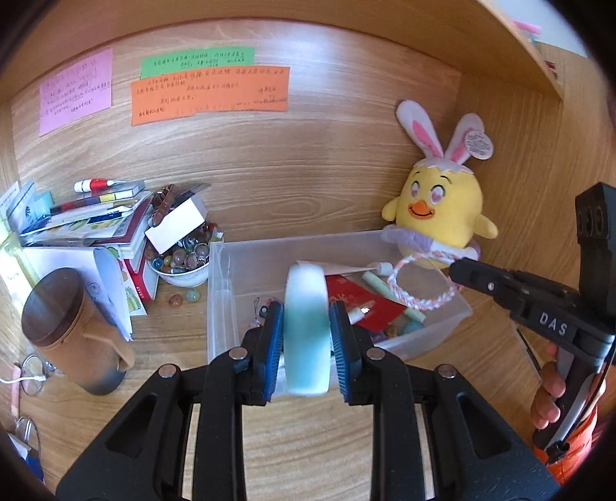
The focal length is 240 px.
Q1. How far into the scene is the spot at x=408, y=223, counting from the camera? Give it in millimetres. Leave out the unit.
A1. 340

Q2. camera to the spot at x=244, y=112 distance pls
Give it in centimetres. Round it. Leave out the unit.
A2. 26

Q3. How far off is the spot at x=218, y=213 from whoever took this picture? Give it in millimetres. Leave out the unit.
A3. 332

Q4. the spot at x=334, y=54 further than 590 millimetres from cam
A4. no

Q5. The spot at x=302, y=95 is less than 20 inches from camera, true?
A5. yes

